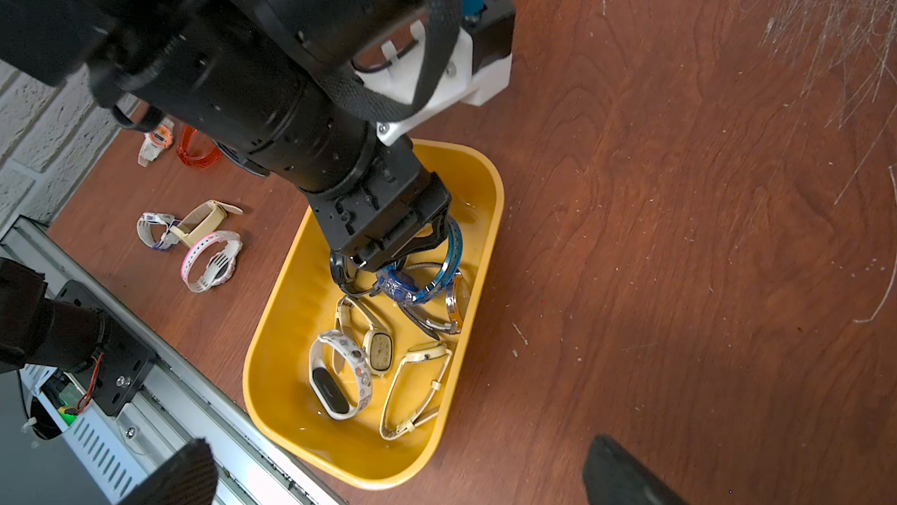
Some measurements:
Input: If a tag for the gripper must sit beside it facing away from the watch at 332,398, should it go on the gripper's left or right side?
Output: right
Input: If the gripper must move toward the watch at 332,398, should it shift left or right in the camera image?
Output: left
